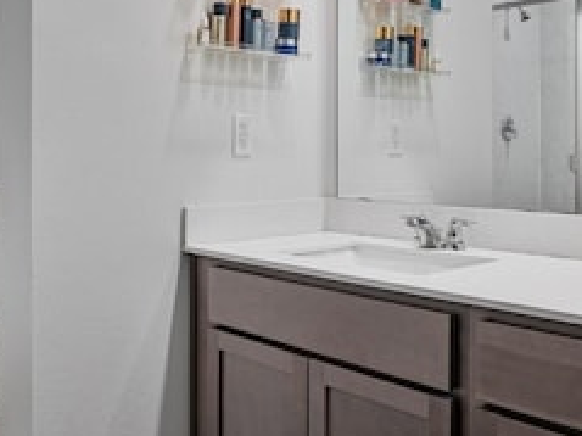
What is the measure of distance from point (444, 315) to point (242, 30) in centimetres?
106

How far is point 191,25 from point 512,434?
51.7 inches

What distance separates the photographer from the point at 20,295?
1.80m

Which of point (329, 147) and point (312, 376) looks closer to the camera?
point (312, 376)

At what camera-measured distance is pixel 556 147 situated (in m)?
1.91

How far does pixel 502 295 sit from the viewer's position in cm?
138

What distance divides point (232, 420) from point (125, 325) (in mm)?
372

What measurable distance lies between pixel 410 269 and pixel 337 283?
0.42 metres

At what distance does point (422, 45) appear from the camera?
218 cm

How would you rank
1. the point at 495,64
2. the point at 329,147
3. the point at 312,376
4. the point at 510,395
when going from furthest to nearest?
the point at 329,147
the point at 495,64
the point at 312,376
the point at 510,395

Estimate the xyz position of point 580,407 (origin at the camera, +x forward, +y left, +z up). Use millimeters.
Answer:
(1266, -473, -306)

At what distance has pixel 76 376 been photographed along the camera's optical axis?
72.7 inches

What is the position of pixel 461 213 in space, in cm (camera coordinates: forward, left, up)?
(209, -47, 2)

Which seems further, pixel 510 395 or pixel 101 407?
pixel 101 407

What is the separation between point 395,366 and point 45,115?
38.8 inches

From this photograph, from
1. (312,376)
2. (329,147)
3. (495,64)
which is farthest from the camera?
(329,147)

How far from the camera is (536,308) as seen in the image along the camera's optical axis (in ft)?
4.26

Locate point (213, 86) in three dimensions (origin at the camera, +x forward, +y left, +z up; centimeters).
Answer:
(209, 23, 38)

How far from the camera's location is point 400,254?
205cm

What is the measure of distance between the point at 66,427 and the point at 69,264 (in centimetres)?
40

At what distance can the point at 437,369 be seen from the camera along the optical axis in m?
1.46

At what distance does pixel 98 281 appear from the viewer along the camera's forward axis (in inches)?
73.3

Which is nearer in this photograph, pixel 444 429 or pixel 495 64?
pixel 444 429
